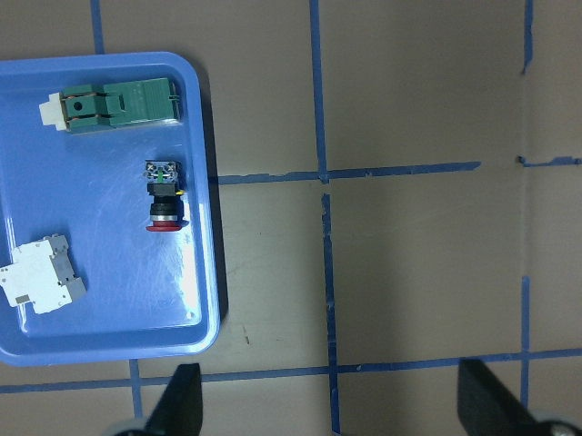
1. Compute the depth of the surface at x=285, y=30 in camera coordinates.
18 in
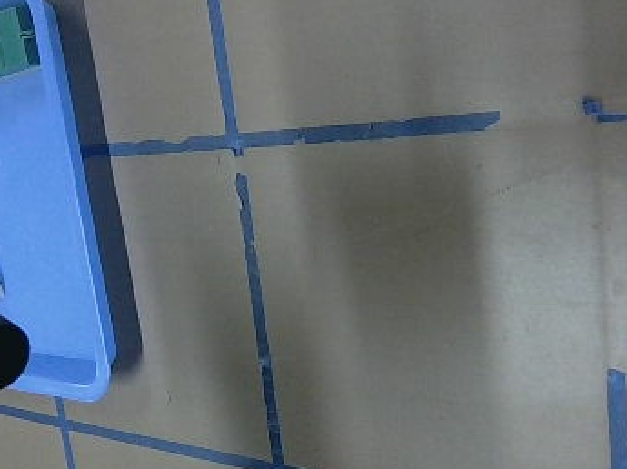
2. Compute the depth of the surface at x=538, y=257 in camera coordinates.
18 in
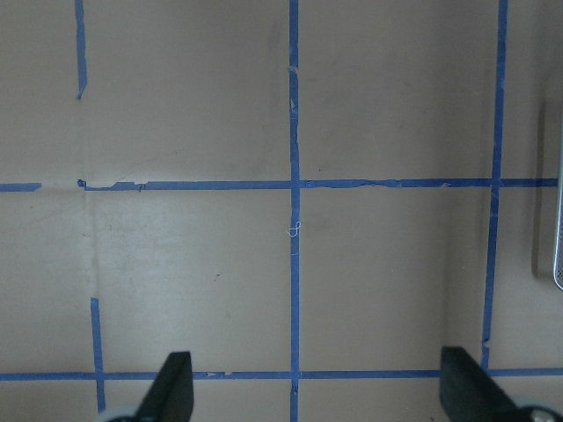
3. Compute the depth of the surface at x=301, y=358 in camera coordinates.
20 in
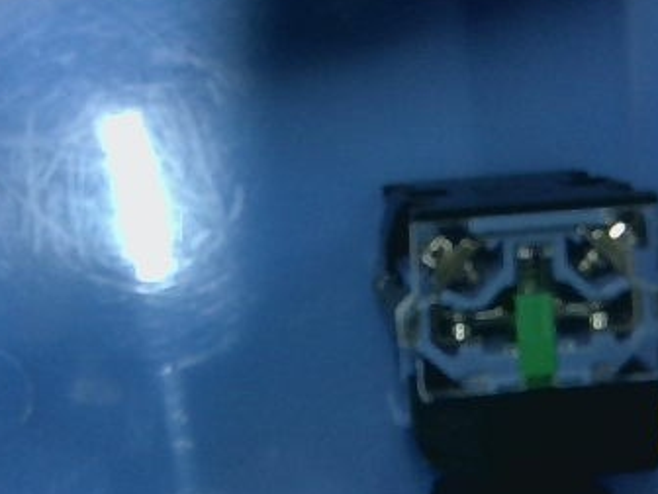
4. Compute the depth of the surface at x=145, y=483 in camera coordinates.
6 in
